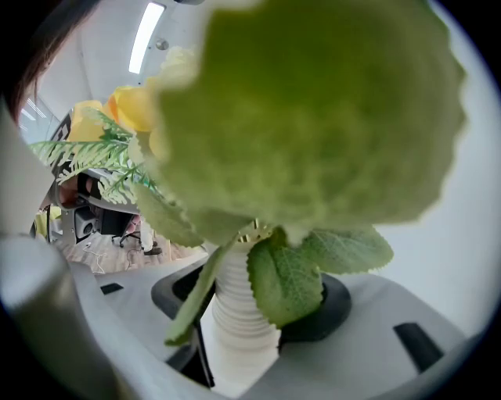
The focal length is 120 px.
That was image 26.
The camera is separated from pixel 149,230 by 5 feet.
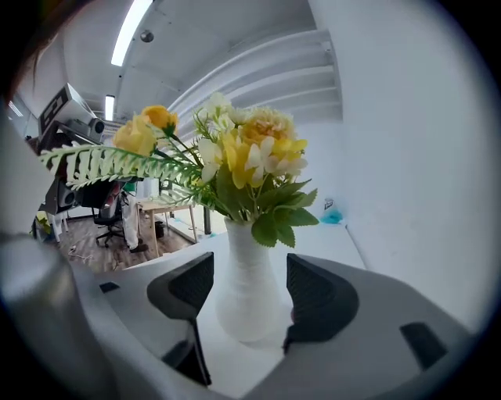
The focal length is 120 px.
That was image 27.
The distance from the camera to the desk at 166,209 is 4 feet.
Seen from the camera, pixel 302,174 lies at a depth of 3 feet.
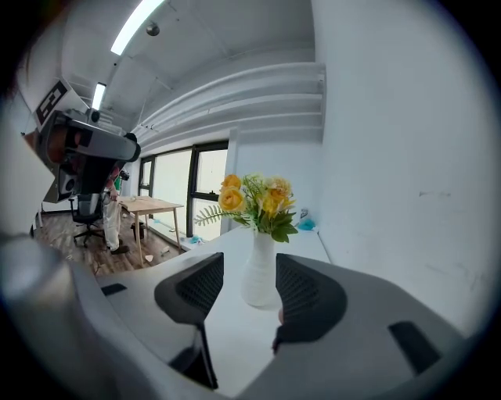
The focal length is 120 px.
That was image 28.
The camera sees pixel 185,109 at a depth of 4 feet.
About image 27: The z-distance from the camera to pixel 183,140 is 6 feet.
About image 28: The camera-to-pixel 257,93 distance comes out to 3 feet.
